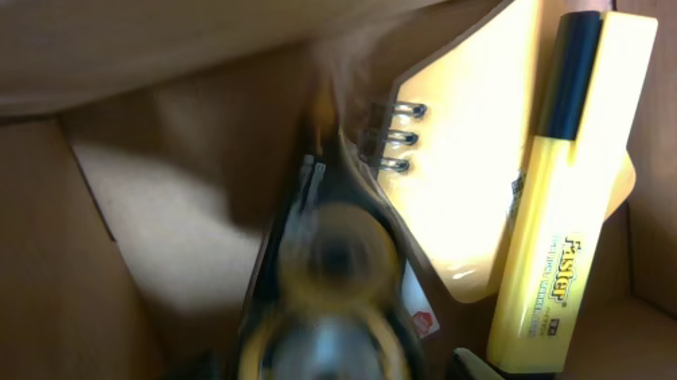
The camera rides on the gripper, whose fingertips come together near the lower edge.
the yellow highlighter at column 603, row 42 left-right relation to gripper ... right
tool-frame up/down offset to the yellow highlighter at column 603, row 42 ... up: 6.3 cm
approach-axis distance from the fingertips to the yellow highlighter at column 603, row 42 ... 5.1 cm
